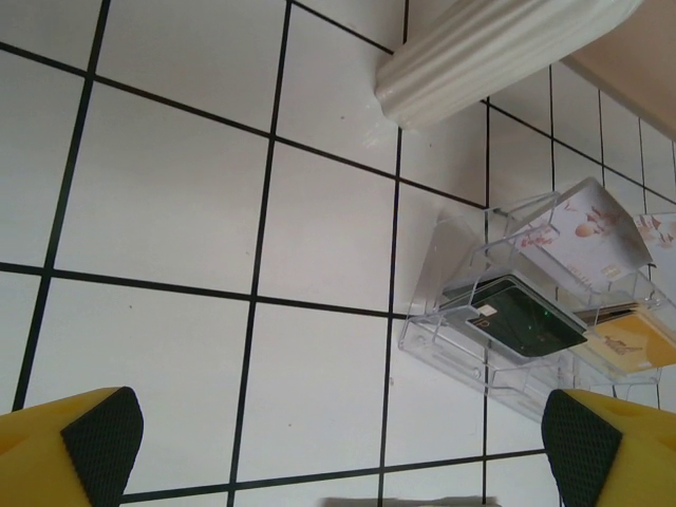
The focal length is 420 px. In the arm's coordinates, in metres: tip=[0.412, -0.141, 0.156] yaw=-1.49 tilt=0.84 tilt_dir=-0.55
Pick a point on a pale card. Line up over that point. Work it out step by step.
Pale card: pixel (592, 226)
Spot straight below the gripper: (184, 366)
Offset right in the picture ≈ 0.201 m
Offset up in the picture ≈ 0.079 m
Picture right, in the arm's axes = (cos(yaw), sin(yaw)) = (cos(-1.49), sin(-1.49)) = (0.081, -0.997)
Picture up, in the arm's axes = (-sin(yaw), cos(yaw)) = (0.997, 0.081)
Move = offset right · picture right + offset up · picture up = 0.201 · (0.081, -0.997) + 0.079 · (0.997, 0.081) = (0.095, -0.194) m
Goal = tip + move = (0.412, -0.141) + (0.095, -0.194) = (0.507, -0.335) m
Distance to move = √(0.095² + (-0.194)²) = 0.216 m
Already lined up (within 0.02 m)? 0.216 ≥ 0.02, so no
